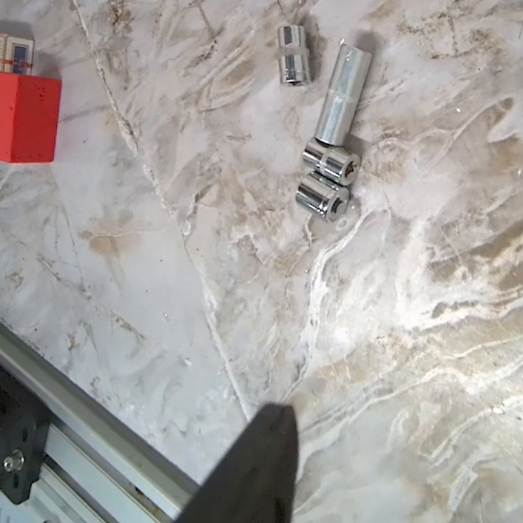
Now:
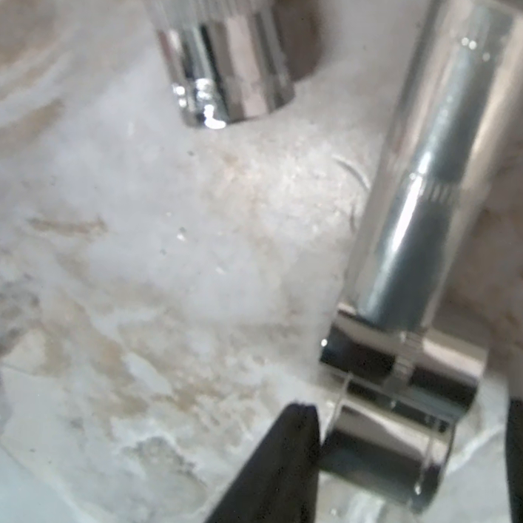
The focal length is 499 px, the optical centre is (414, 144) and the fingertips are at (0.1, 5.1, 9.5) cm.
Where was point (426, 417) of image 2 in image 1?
[332, 178]
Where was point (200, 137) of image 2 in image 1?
[284, 99]
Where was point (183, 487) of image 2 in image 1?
[250, 263]
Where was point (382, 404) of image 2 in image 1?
[314, 169]
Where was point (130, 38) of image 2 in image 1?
[272, 71]
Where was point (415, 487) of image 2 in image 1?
[325, 207]
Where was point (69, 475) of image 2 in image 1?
[207, 263]
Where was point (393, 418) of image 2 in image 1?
[317, 178]
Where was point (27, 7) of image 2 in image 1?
[247, 64]
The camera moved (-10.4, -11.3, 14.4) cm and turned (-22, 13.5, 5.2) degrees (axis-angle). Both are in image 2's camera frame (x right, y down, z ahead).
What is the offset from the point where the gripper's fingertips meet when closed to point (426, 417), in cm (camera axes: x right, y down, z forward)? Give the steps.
Same point in image 1: (332, 178)
Lens distortion: small
With the camera's turn undone = (332, 178) rotated by (22, -13.5, -5.2) degrees = (190, -10)
Disparity in y = -10 - 417 = -427 px
Pixels from centre = -10 - 144 = -154 px
Depth = (focal length * move down - pixels from centre * move ahead) / disparity = (499 * (-11.3) - (-154) * 14.4) / (-427) = (-5638.7 - (-2217.6)) / (-427) = -3421.1 / (-427) = 8.0 cm
Right of the camera ~ 0.2 cm
Down from the camera ~ 4.1 cm
From the fingertips = (right, down, depth) - fingertips = (0.2, 4.1, 8.0) - (0.1, 5.1, 9.5) = (0.1, -1.0, -1.5) cm
Would closing now pinch that exact spot? maybe
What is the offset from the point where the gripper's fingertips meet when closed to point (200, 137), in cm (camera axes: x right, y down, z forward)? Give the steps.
Same point in image 1: (284, 99)
Lens distortion: small
With the camera's turn undone = (284, 99) rotated by (22, -13.5, -5.2) degrees = (106, -108)
Disparity in y = -108 - 137 = -245 px
Pixels from centre = -108 - 144 = -252 px
Depth = (focal length * move down - pixels from centre * move ahead) / disparity = (499 * (-11.3) - (-252) * 14.4) / (-245) = (-5638.7 - (-3628.8)) / (-245) = -2009.9 / (-245) = 8.2 cm
Right of the camera = (x - centre x) * depth / focal length = (200 - 414) * 8.2 / 499 = -3.5 cm
Down from the camera = (y - centre y) * depth / focal length = (137 - 144) * 8.2 / 499 = -0.1 cm
From the fingertips = (right, down, depth) - fingertips = (-3.5, -0.1, 8.2) - (0.1, 5.1, 9.5) = (-3.6, -5.2, -1.3) cm
Would closing now pinch that exact spot? no
